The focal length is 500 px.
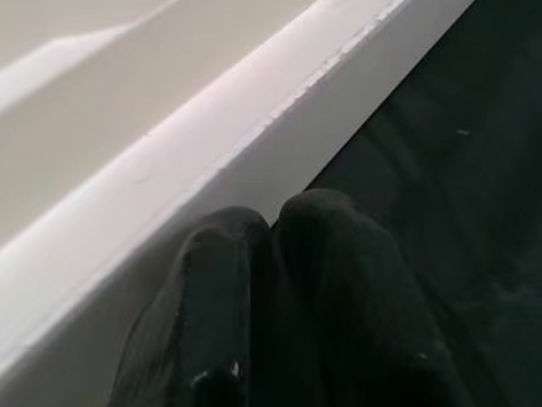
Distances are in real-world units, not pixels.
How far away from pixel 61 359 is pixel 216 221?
0.030 metres

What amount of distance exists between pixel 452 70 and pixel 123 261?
0.133 meters

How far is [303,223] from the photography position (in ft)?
0.274

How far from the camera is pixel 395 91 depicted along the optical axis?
159 millimetres

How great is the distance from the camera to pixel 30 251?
0.111m

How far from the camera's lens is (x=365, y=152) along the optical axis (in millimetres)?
144

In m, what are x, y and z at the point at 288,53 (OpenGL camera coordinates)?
(0.006, 0.050, -0.166)

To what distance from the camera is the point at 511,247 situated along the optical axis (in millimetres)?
123

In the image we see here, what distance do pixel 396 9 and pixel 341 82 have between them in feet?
0.101

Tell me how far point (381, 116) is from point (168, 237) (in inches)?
3.64

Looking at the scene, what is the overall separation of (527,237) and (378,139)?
0.046 metres

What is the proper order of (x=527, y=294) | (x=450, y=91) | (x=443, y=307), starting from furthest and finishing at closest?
(x=450, y=91) → (x=527, y=294) → (x=443, y=307)

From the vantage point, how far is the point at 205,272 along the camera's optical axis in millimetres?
66

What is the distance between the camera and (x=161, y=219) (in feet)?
0.271

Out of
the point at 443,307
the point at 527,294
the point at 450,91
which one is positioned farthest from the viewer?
the point at 450,91

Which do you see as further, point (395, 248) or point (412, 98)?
point (412, 98)

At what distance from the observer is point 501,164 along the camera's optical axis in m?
0.139

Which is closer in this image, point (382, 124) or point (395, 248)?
point (395, 248)

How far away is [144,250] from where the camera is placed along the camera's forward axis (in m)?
0.079

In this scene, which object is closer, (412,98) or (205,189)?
(205,189)

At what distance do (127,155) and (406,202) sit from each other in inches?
2.88

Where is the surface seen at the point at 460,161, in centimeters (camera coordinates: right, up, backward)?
(5.1, 1.1, -13.8)

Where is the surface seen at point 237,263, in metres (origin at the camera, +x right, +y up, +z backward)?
(-0.005, -0.008, -0.068)
